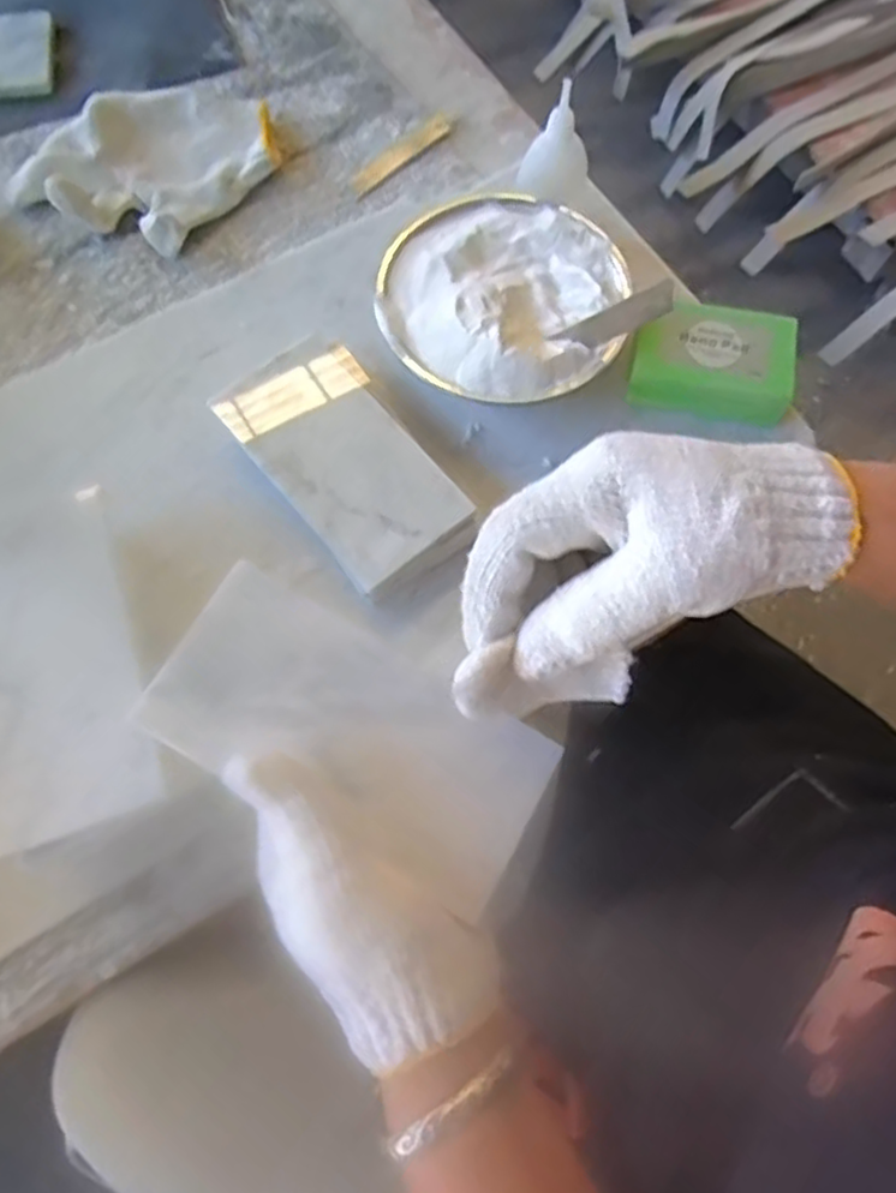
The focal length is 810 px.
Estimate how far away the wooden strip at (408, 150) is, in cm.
58.4
